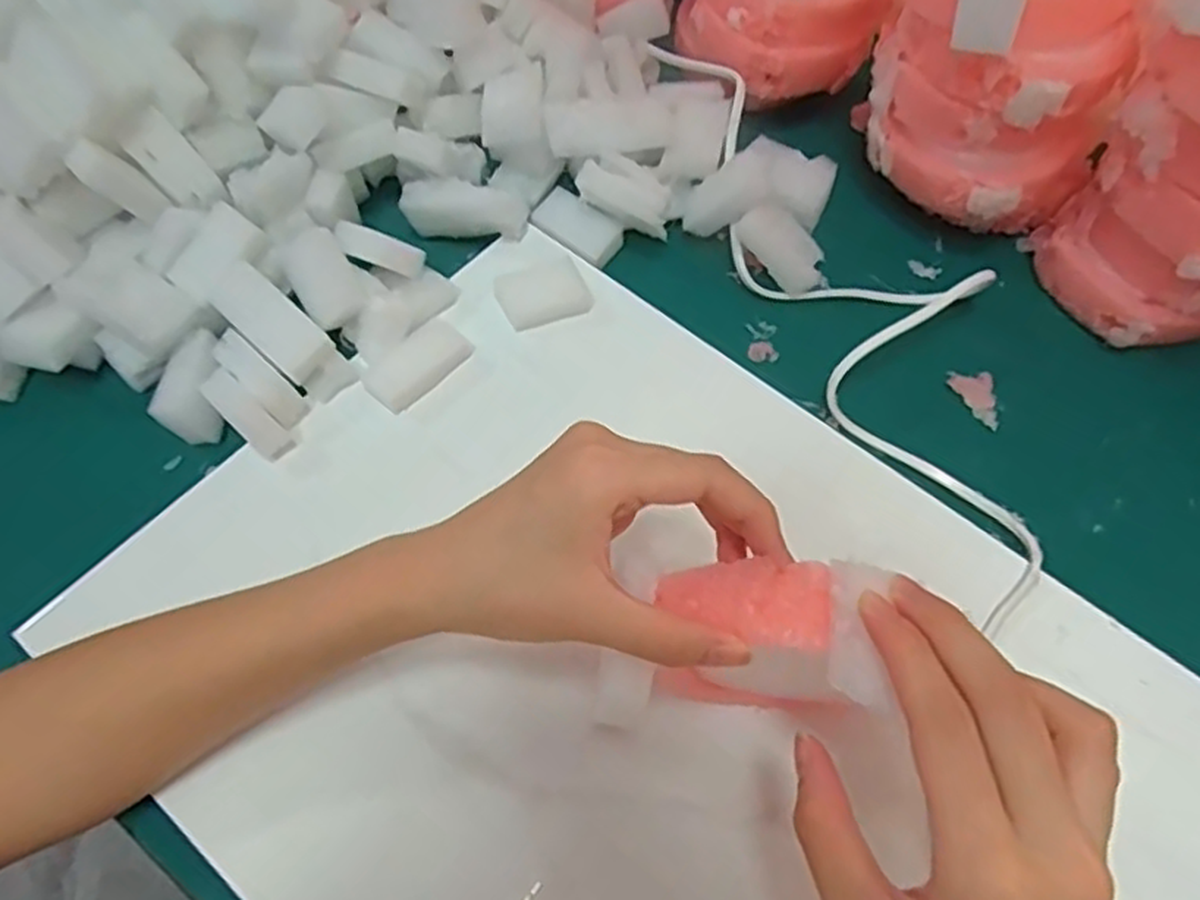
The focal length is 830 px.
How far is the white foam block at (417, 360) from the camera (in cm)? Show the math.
Endpoints: (376, 399), (456, 329)
Actual span ≈ 5.0 cm
Apparent span = √((456 − 376)² + (399 − 329)²) = 106 px
Depth = focal length × actual span ÷ apparent span = 830 × 5.0 ÷ 106 = 39.2 cm
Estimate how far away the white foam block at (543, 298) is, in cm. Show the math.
Endpoints: (499, 305), (584, 280)
Actual span ≈ 4.4 cm
Apparent span = √((584 − 499)² + (305 − 280)²) = 89 px
Depth = focal length × actual span ÷ apparent span = 830 × 4.4 ÷ 89 = 41.0 cm
